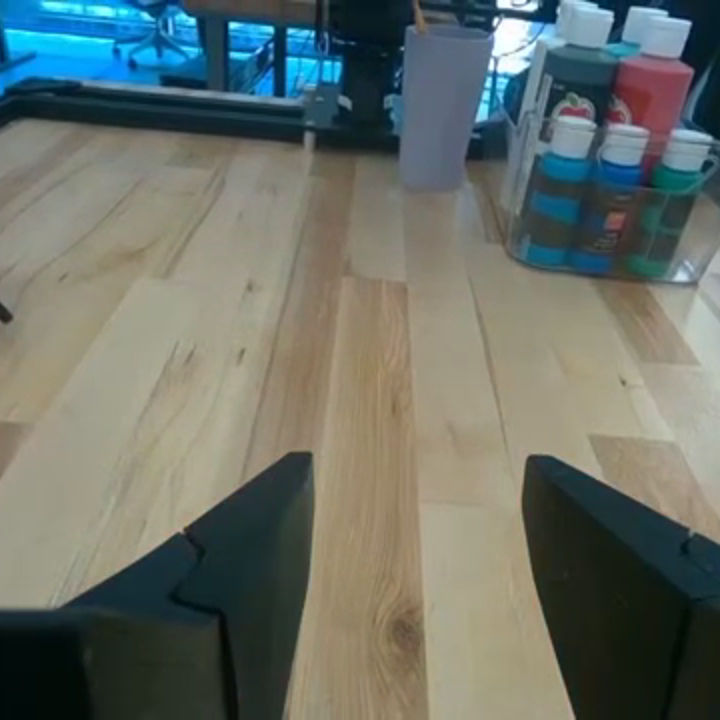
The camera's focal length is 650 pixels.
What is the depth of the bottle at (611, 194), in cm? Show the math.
True size ≈ 10.1 cm
Opposite edges: (587, 271), (634, 127)
Size in the image = sqrt((634 - 587)^2 + (271 - 127)^2) = 151 px
Distance = focal length * true size / size in the image = 650 * 10.1 / 151 = 43.5 cm
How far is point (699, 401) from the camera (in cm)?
35.8
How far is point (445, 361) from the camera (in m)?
0.370
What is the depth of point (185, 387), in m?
0.331
